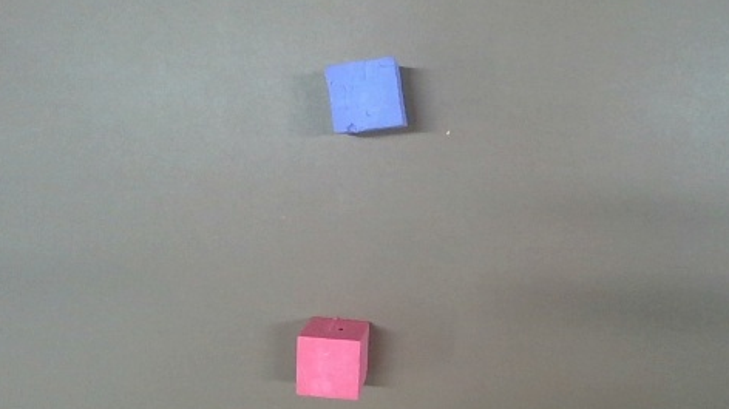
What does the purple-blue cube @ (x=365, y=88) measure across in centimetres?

6.2

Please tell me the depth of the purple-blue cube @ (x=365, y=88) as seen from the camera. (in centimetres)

52.3

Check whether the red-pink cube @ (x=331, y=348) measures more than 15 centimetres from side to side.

no

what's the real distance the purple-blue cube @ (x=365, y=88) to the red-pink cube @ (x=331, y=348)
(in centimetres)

24.0

